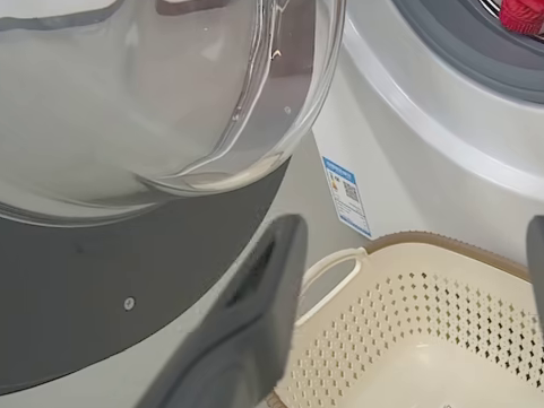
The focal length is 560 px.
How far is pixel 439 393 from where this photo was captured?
555 millimetres

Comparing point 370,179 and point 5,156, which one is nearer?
point 5,156

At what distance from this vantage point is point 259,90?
0.325m

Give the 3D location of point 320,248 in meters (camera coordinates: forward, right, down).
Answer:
(0.781, 0.067, 0.061)

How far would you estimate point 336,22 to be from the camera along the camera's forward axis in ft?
1.160

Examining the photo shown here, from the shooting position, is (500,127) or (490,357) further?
(490,357)

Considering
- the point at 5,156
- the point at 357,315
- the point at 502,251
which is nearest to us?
the point at 5,156

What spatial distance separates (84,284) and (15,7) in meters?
0.155

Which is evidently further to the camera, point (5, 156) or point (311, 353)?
point (311, 353)

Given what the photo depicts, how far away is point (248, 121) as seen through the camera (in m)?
0.324

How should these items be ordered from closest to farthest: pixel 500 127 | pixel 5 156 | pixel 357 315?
1. pixel 5 156
2. pixel 500 127
3. pixel 357 315

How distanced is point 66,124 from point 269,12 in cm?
12.7

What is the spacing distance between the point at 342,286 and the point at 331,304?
0.064ft

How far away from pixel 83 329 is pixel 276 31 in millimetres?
202

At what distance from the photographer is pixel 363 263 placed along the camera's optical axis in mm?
550

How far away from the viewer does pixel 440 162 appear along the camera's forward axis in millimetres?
498

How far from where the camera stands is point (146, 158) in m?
0.292

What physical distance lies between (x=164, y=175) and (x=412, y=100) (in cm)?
29.0

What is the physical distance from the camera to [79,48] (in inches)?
9.80

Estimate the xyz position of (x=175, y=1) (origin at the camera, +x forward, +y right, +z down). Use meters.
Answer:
(0.273, -0.044, -0.095)

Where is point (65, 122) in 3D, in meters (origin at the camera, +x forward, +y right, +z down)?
(0.259, -0.086, -0.035)

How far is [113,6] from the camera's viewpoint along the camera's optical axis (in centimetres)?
25.2

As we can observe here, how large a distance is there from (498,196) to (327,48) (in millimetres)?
208
